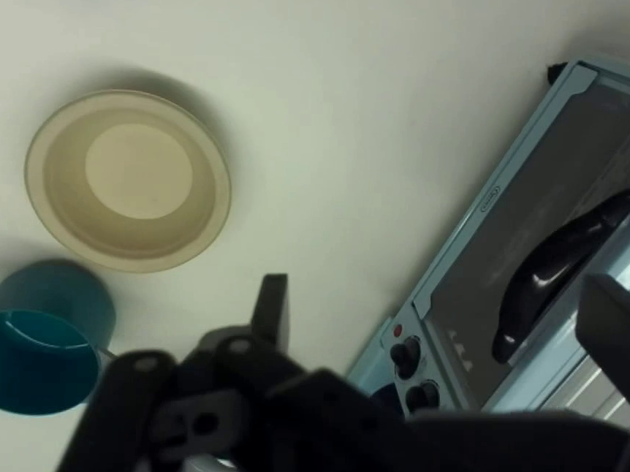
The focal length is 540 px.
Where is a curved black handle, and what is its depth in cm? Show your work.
Location: (549, 272)
Edges: (494, 336), (610, 196)
Size in the image = √((610 - 494)² + (336 - 196)²) = 182 px
Actual size ≈ 11.2 cm
Depth = focal length · actual size / size in the image = 540 · 11.2 / 182 = 33.2 cm
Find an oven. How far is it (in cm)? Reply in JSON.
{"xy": [476, 207], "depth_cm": 47.4}
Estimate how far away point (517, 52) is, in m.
0.451
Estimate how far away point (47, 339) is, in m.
0.522
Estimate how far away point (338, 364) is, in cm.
58.7
